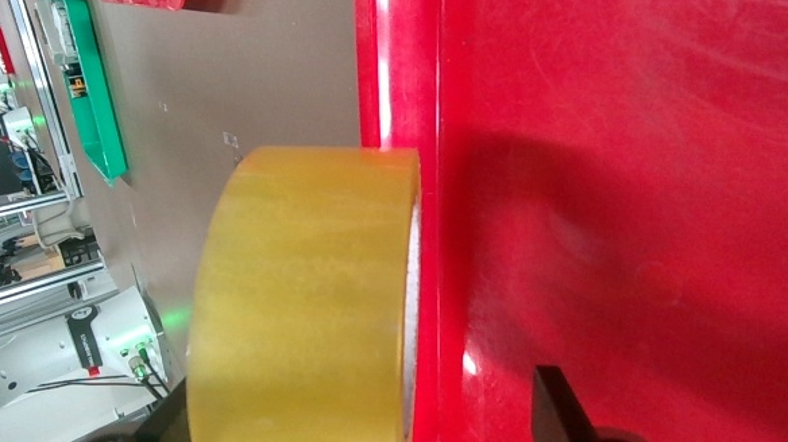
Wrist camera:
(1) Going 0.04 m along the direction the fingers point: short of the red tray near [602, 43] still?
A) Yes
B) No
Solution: B) No
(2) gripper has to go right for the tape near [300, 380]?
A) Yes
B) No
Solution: B) No
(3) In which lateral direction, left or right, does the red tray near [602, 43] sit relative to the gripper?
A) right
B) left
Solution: A) right
